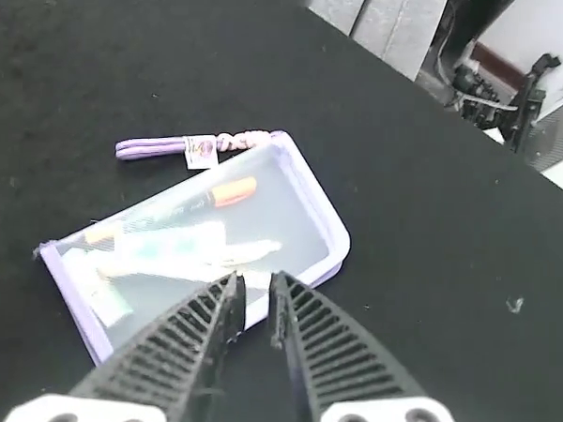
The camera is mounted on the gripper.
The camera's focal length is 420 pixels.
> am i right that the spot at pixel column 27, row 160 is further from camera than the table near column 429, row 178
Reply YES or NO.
NO
